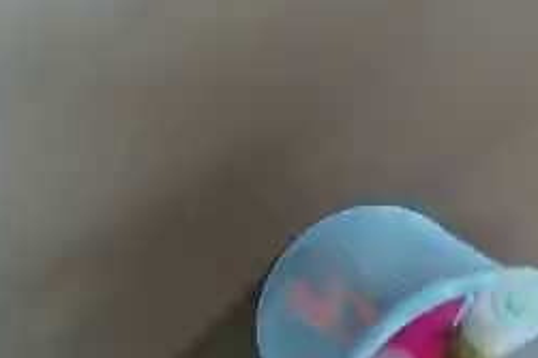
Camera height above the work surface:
26.9 cm
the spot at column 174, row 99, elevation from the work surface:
0.0 cm
